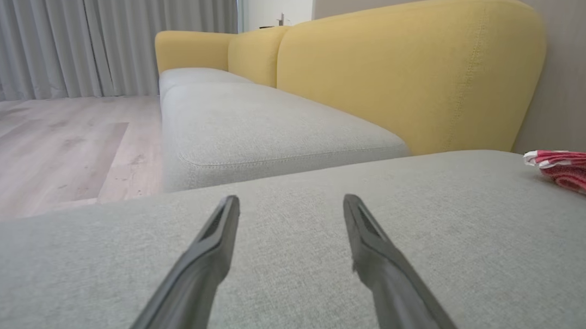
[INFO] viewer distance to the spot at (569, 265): 184 mm
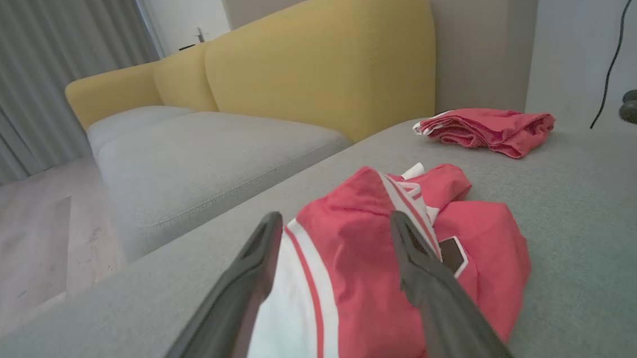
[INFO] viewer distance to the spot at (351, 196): 141 mm
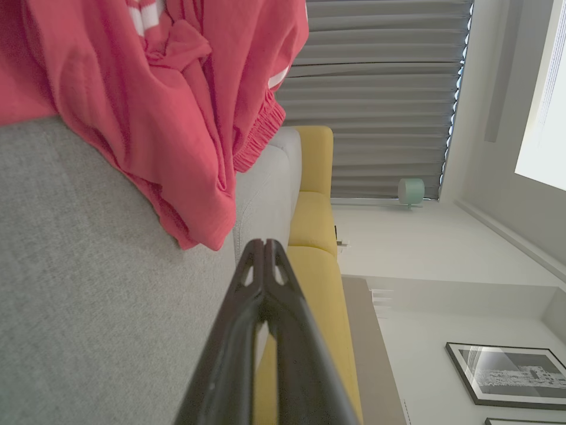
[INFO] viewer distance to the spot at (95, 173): 138 mm
